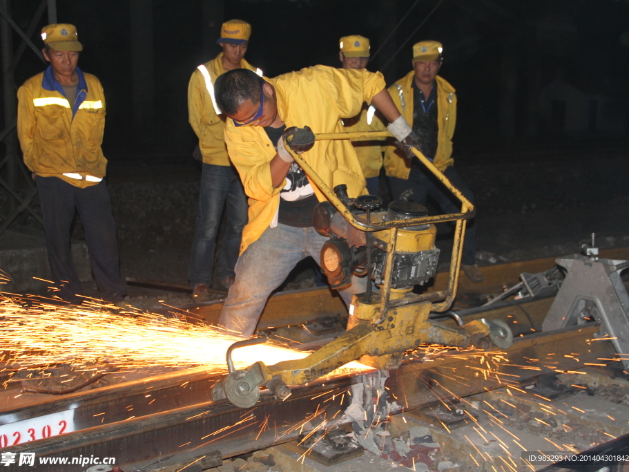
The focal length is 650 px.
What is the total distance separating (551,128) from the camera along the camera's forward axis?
105 ft

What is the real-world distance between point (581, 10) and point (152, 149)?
24.4 m

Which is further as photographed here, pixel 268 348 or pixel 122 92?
pixel 122 92

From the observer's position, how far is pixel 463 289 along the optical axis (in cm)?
624

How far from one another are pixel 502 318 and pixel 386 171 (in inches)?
70.4

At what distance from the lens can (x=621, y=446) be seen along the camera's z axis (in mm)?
2826

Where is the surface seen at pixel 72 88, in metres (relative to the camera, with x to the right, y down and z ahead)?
(-1.91, -1.16, 5.19)

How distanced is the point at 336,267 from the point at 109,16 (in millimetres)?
23086

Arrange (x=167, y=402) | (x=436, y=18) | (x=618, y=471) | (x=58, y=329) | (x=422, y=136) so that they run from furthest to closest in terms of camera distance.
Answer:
1. (x=436, y=18)
2. (x=422, y=136)
3. (x=58, y=329)
4. (x=167, y=402)
5. (x=618, y=471)

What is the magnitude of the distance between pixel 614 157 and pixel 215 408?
61.5ft

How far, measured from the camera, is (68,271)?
536 centimetres

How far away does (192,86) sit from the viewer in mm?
5479

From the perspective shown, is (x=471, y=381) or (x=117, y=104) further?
(x=117, y=104)

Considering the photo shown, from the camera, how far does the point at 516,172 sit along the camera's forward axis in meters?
15.1

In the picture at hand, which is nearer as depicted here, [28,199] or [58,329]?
[58,329]

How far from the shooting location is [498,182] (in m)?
14.3

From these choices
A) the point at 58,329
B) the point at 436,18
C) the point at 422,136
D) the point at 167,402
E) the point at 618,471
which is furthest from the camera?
the point at 436,18

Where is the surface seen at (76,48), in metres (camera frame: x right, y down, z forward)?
(-1.80, -1.42, 4.97)

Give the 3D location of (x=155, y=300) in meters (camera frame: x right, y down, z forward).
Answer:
(-1.39, 0.56, 5.75)

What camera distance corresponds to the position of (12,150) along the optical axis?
22.4ft

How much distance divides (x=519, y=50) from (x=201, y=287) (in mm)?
29790

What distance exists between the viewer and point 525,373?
4.16 m

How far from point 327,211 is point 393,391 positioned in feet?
3.69
